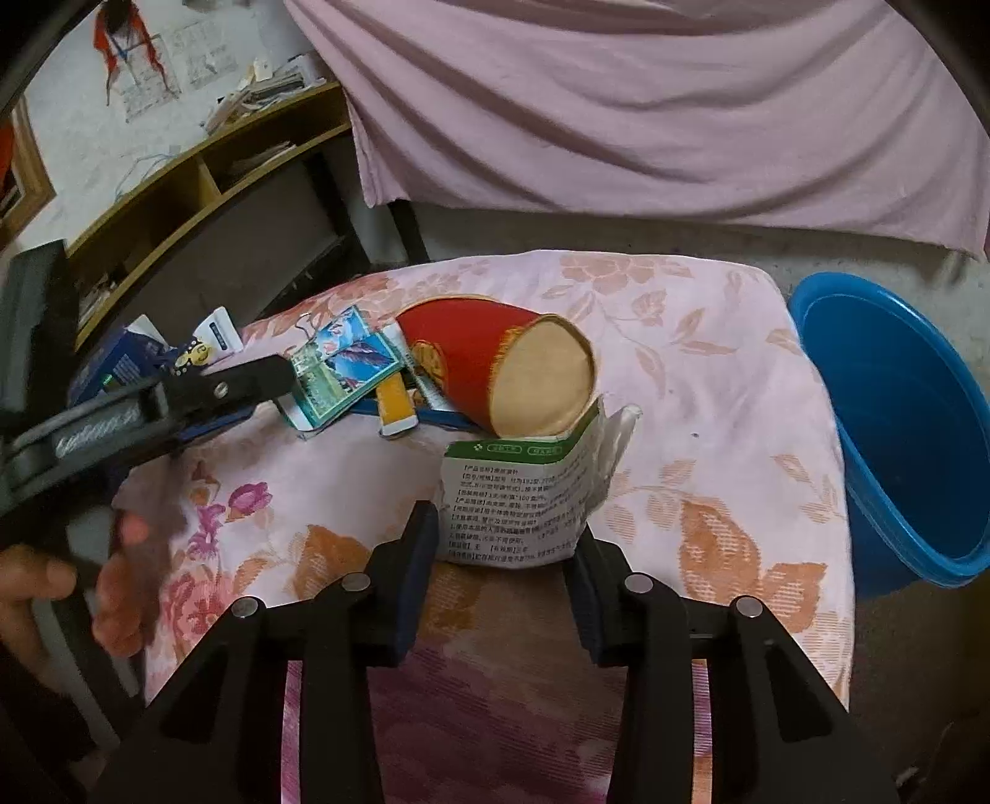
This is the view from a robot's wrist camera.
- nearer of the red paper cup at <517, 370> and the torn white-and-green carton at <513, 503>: the torn white-and-green carton
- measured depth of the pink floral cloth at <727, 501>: 11 centimetres
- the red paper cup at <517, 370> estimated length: 7 centimetres
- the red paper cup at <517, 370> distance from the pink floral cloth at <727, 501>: 9 centimetres
